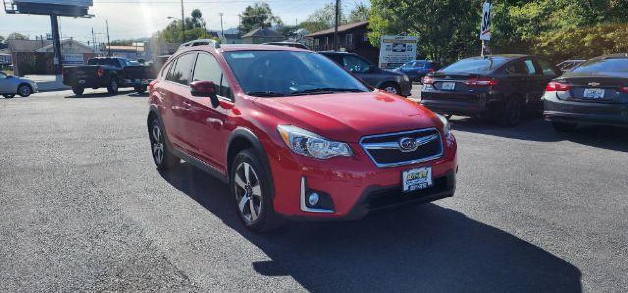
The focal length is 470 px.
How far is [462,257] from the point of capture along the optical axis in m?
3.60

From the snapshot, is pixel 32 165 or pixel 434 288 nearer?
pixel 434 288

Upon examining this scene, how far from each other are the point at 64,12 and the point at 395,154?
54849 millimetres

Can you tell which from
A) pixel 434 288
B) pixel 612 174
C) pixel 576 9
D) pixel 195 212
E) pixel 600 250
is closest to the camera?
pixel 434 288

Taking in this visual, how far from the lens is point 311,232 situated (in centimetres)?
413

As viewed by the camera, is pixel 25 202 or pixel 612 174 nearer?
pixel 25 202

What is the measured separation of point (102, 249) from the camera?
3770 millimetres

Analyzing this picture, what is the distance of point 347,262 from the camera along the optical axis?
3.54 metres

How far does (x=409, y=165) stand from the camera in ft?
11.9

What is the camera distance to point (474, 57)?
402 inches

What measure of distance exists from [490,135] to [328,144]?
20.6ft

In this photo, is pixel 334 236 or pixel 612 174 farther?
pixel 612 174

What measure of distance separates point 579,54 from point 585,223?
78.6 feet

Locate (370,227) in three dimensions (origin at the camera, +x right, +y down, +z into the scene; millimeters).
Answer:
(518, 744, 4254)

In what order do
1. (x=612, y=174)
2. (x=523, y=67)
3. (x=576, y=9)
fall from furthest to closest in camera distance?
(x=576, y=9), (x=523, y=67), (x=612, y=174)

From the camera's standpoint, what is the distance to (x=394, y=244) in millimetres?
3867

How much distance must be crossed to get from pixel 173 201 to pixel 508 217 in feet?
11.3

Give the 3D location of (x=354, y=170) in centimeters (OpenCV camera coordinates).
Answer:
(30, 17, 345)

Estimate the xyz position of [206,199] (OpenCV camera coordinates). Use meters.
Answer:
(-1.19, 0.59, 5.14)

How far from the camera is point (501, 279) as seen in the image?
324cm

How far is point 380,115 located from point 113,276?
2.37m

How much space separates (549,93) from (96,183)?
7.63 metres

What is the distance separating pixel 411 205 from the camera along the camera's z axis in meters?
3.73
